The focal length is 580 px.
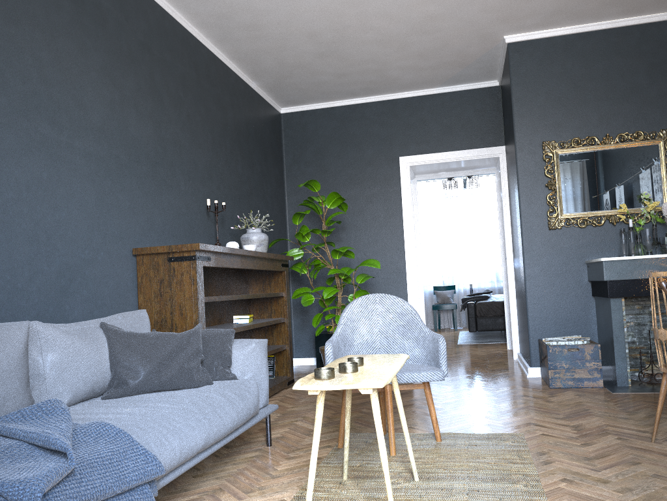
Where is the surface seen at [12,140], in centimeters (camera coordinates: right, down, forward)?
(-150, -55, 269)

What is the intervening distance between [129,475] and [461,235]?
9550 millimetres

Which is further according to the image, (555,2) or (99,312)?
(555,2)

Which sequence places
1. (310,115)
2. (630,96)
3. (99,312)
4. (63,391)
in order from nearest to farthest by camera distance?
1. (63,391)
2. (99,312)
3. (630,96)
4. (310,115)

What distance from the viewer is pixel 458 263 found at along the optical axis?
1070 cm

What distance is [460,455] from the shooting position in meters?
2.84

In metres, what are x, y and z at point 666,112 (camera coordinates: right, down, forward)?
(2.78, -1.23, 4.84)

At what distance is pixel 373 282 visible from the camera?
256 inches

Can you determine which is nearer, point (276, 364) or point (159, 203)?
point (159, 203)

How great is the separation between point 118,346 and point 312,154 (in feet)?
14.6

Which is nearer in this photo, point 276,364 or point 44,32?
point 44,32

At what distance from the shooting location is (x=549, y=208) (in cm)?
502

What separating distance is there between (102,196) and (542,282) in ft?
11.8

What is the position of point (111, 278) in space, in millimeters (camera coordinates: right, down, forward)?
(-1294, 111, 3369)

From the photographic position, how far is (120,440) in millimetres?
1854

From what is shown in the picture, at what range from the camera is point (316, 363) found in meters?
6.06

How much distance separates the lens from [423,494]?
2.34m

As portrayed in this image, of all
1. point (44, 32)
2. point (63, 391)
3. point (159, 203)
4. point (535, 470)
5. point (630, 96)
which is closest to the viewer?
point (63, 391)

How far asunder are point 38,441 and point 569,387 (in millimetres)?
3825

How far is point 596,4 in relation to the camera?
4624 mm

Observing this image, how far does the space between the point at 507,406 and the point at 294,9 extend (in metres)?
3.29

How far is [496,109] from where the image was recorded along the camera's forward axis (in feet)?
20.5

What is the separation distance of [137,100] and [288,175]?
3.09 meters
